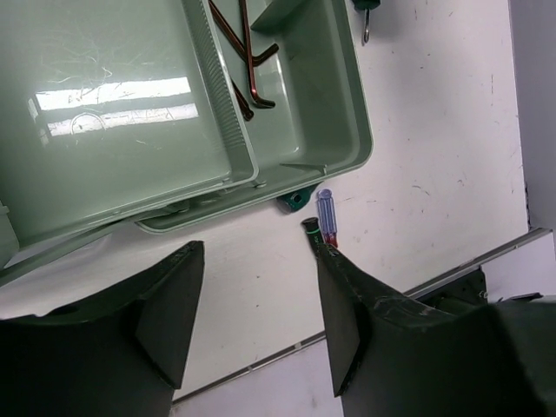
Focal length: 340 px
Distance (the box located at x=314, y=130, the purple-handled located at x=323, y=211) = 9.8cm.
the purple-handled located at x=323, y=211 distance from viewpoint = 41.2cm.
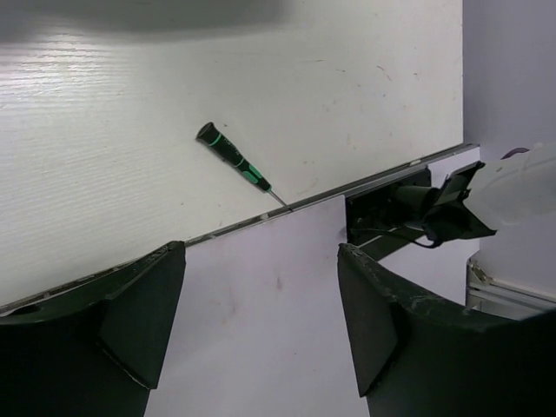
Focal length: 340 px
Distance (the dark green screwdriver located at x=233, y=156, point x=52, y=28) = 17.1cm.
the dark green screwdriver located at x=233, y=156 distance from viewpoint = 33.5cm.
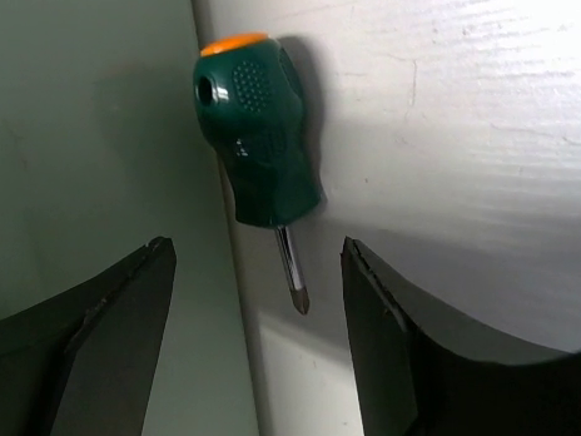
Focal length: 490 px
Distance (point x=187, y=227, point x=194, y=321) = 3.7cm.
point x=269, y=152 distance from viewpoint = 15.1cm.
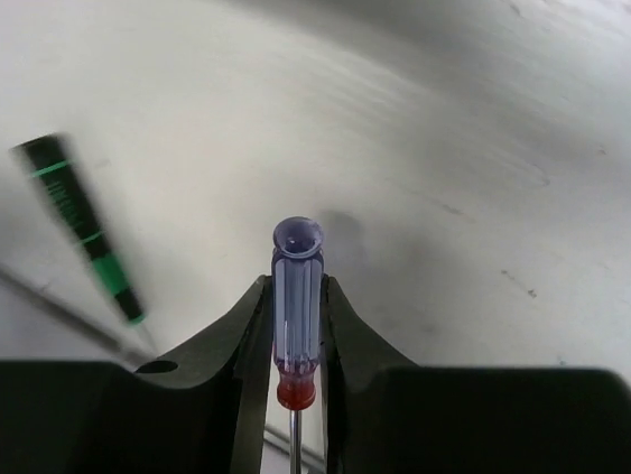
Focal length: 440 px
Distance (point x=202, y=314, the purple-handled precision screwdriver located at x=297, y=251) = 10.6cm.
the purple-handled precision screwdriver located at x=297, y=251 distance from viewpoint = 12.9cm.
